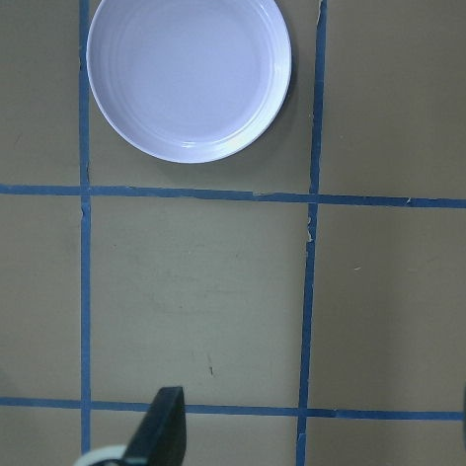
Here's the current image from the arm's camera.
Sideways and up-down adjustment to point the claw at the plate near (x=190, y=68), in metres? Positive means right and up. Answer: (-0.11, +0.19)
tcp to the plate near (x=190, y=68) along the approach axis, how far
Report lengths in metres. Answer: 0.33
